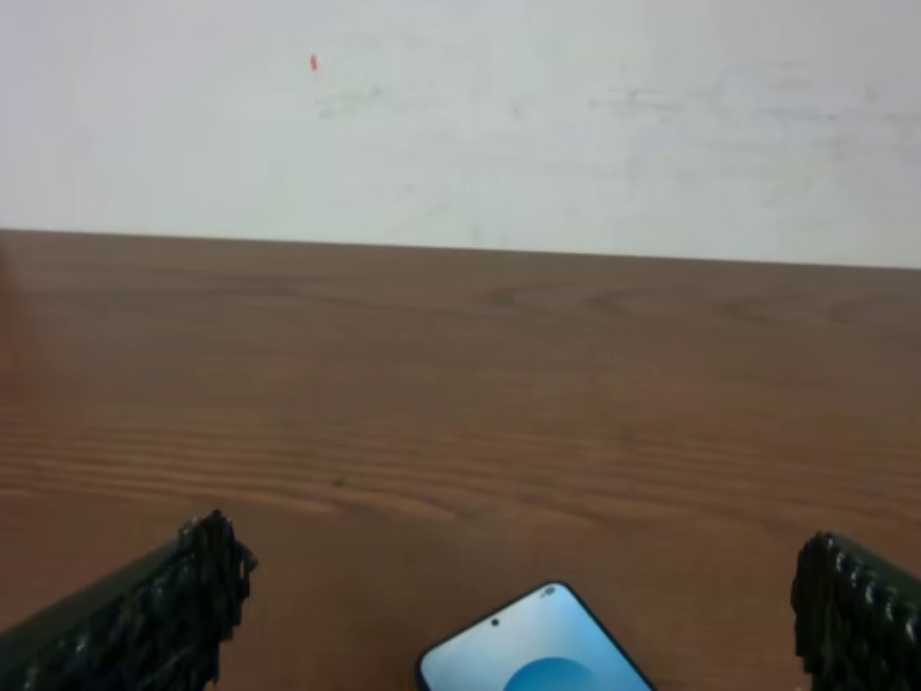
Question: the 3d offset from hand to the phone located at (538, 645) in hand frame
Answer: Right by 0.8cm, down by 14.8cm, forward by 10.2cm

